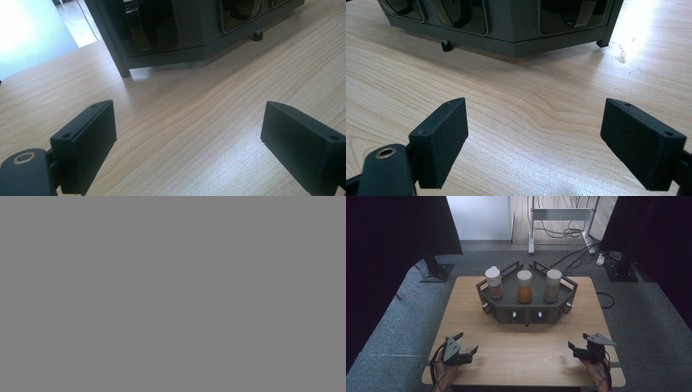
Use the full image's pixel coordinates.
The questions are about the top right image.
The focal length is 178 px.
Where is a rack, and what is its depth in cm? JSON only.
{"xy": [509, 28], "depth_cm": 18.1}
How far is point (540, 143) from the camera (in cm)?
15.0
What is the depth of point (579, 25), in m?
0.197
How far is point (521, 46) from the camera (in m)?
0.195
